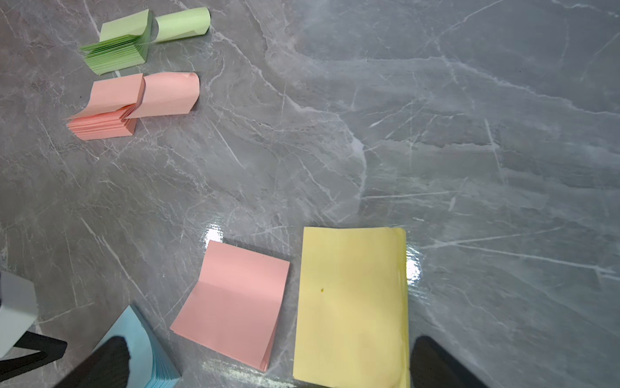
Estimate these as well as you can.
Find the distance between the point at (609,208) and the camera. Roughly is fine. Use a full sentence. The camera sees the point at (609,208) at a depth of 22 cm.
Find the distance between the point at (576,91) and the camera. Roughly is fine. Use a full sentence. The camera sees the point at (576,91) at a depth of 25 cm.
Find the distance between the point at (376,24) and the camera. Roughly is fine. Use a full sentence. The camera sees the point at (376,24) at a depth of 30 cm.
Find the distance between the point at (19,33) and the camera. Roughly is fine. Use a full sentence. The camera sees the point at (19,33) at a depth of 42 cm.
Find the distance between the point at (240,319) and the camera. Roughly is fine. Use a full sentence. The camera sees the point at (240,319) at a depth of 22 cm.
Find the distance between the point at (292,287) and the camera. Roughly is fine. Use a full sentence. The camera sees the point at (292,287) at a depth of 24 cm.
